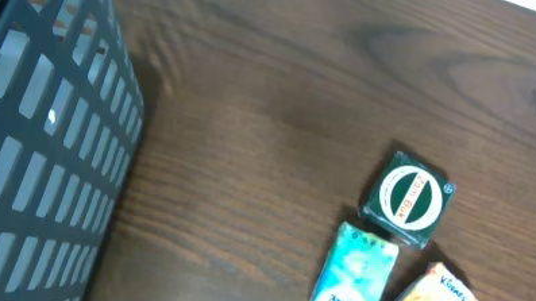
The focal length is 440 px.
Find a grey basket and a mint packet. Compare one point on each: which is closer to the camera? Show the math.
Grey basket: at (11, 103), depth ≈ 16.3 cm
Mint packet: at (362, 257), depth ≈ 35.8 cm
Comparison: 16.3 < 35.8
Closer: grey basket
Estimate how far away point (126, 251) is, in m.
0.369
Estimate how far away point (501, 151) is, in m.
0.426
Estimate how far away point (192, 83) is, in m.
0.409
